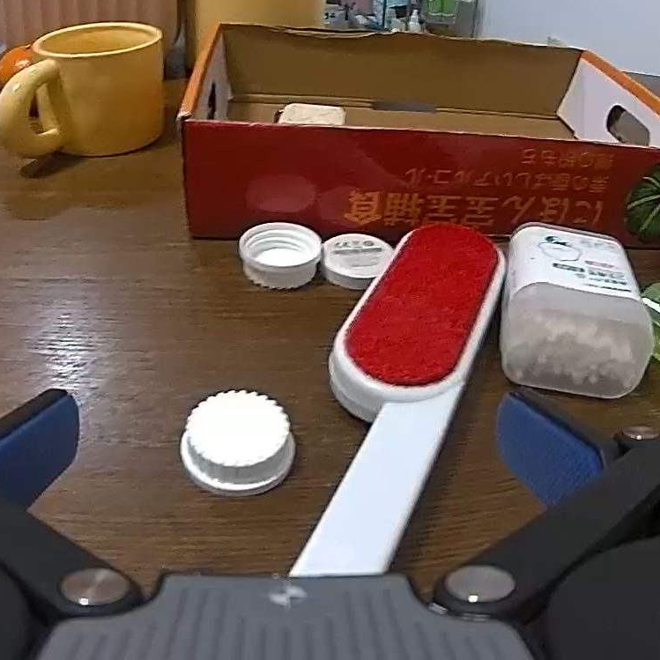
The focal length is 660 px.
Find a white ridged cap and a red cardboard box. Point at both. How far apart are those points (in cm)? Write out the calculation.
White ridged cap: pixel (238, 443), depth ≈ 22.2 cm
Red cardboard box: pixel (434, 183), depth ≈ 34.7 cm
Gap in the image plane ≈ 13.8 cm
Depth gap = 34.7 − 22.2 = 12.5 cm
Total distance = √(gap in the image plane² + depth gap²) = √(13.8² + 12.5²) = 18.6 cm
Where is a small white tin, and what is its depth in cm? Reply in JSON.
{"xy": [357, 260], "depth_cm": 33.8}
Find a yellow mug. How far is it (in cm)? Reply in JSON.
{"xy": [95, 91], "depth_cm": 42.7}
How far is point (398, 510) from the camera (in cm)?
19.1
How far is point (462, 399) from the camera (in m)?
0.265
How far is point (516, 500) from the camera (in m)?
0.220
